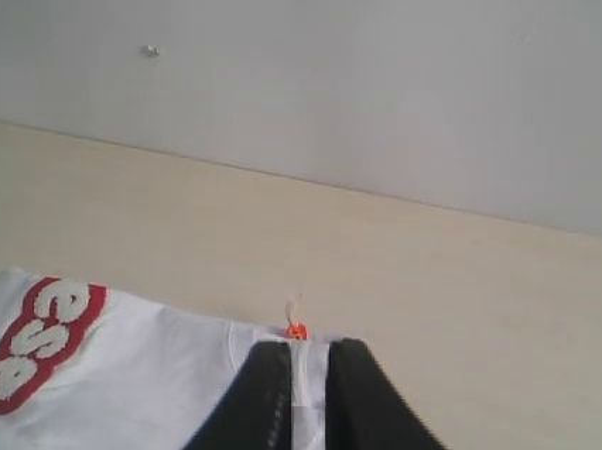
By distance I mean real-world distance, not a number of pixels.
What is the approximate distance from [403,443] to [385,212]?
60.6cm

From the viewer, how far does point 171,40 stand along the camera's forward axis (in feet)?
2.196

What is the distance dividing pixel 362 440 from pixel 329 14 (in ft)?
1.781

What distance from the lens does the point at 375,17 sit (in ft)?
1.882

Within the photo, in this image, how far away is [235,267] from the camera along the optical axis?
0.624 m

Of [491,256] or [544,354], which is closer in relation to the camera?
[544,354]

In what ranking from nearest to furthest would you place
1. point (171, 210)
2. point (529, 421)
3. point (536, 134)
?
1. point (529, 421)
2. point (536, 134)
3. point (171, 210)

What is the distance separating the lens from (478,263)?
2.044 feet

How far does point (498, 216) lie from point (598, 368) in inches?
7.52

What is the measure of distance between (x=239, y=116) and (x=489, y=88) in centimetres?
25.4

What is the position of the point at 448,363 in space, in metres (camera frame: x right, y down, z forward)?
(0.111, 0.104, 0.530)

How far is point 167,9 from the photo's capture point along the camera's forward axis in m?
0.646

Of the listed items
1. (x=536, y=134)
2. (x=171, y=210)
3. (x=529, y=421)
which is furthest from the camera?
(x=171, y=210)

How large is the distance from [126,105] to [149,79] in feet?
0.178

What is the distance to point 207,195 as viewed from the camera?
0.716 m

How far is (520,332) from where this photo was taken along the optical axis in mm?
555

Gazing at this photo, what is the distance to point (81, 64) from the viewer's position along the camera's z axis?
0.737m

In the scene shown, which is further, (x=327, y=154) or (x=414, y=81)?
(x=327, y=154)

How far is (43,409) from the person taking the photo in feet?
1.586

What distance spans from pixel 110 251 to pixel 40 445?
22.2 centimetres

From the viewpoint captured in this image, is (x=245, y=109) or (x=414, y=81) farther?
(x=245, y=109)

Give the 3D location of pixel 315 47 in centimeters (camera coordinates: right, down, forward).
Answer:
(1.3, -15.9, 61.5)

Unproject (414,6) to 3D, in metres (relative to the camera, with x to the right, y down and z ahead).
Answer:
(0.091, -0.176, 0.554)
